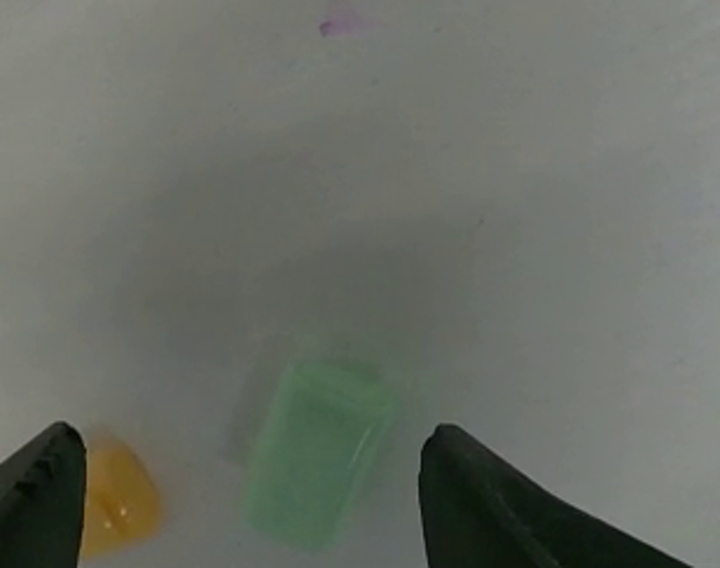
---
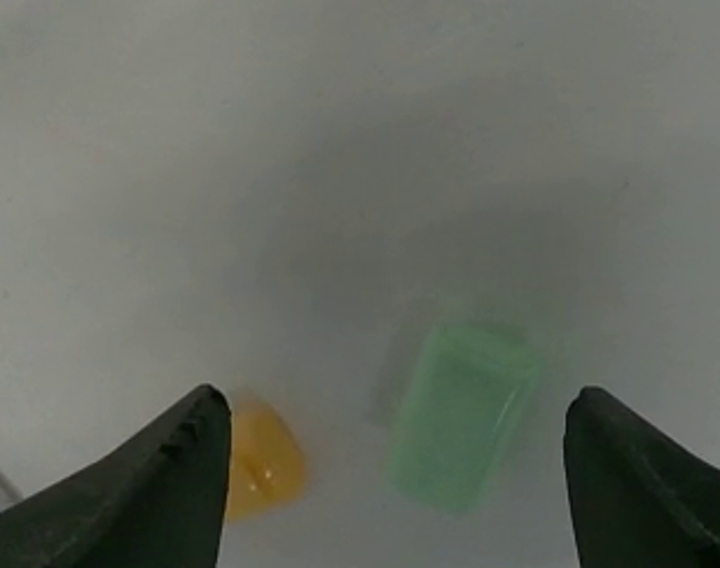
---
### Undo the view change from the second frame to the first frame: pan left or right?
left

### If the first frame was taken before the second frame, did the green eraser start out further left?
yes

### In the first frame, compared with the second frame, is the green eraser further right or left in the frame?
left

